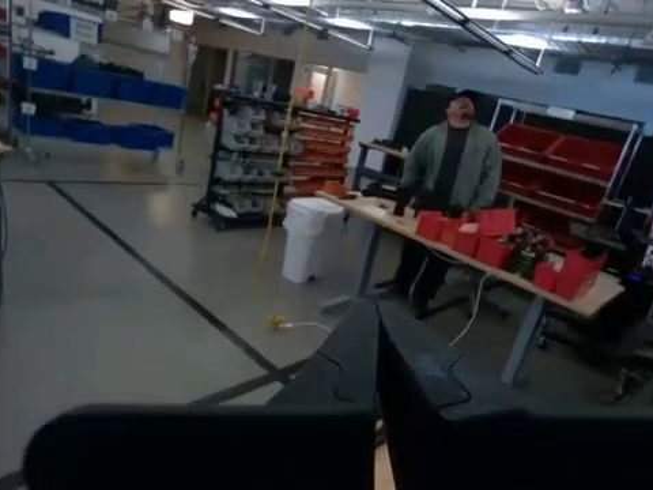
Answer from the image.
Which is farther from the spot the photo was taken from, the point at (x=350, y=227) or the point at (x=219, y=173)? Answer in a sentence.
The more distant is the point at (x=350, y=227).
